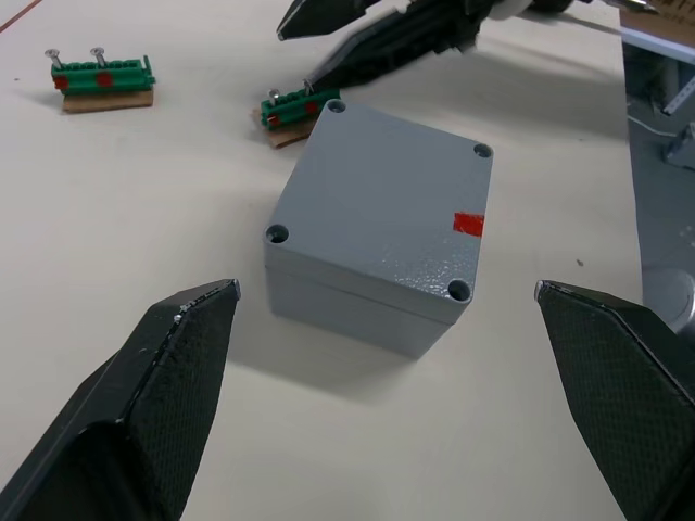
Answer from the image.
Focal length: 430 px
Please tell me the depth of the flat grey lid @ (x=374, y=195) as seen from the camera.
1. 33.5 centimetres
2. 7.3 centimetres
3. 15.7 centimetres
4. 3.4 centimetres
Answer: 3
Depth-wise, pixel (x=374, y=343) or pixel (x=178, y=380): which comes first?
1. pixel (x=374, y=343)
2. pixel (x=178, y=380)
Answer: 2
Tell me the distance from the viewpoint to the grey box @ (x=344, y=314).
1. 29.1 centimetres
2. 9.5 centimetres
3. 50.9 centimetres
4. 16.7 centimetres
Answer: 4
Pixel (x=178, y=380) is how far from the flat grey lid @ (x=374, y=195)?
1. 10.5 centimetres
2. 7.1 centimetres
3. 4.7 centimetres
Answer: 1
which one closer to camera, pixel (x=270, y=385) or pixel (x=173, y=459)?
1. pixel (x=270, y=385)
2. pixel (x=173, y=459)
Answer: 2
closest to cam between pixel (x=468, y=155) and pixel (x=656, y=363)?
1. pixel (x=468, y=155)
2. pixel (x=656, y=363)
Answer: 2
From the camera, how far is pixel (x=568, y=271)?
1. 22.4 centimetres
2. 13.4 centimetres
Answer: 1
